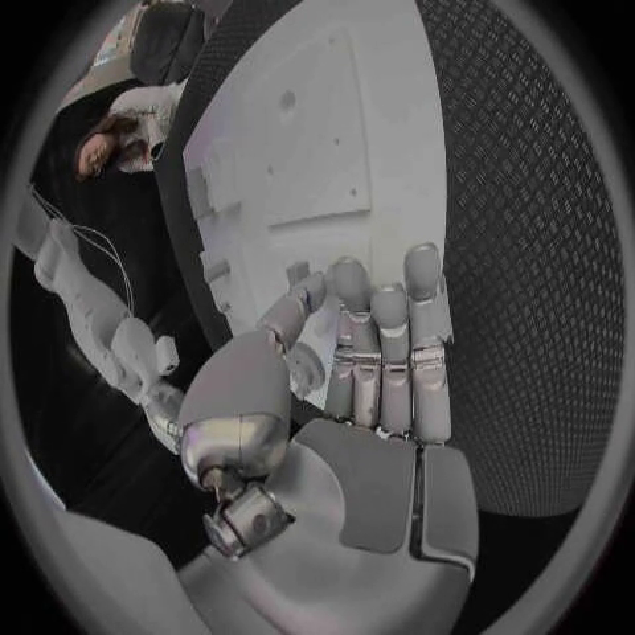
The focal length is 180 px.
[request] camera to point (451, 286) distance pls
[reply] Maybe 10.2 cm.
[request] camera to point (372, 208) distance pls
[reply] Maybe 11.1 cm.
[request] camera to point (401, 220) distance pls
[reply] Maybe 10.3 cm.
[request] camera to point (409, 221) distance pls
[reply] Maybe 10.0 cm.
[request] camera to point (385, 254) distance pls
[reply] Maybe 11.9 cm.
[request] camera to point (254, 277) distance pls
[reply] Maybe 22.6 cm.
